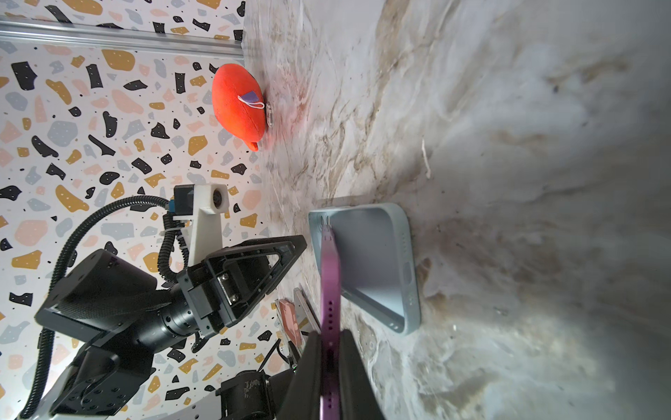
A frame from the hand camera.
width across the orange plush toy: 8.9 cm
